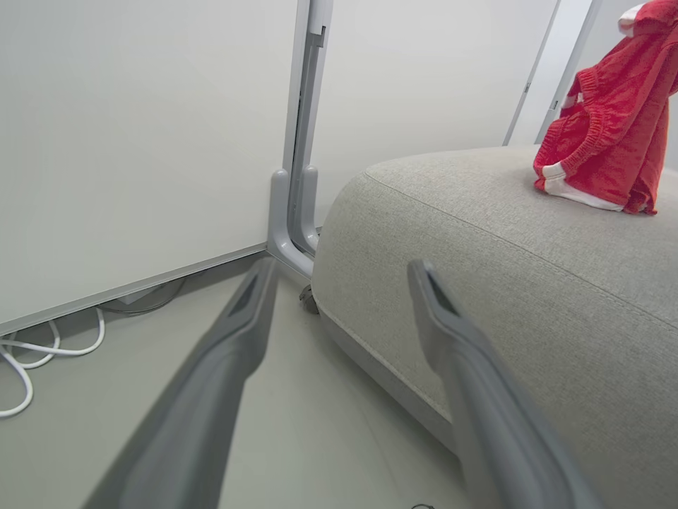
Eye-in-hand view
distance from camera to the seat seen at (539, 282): 12.0 inches
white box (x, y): not found
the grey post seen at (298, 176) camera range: 28.8 inches
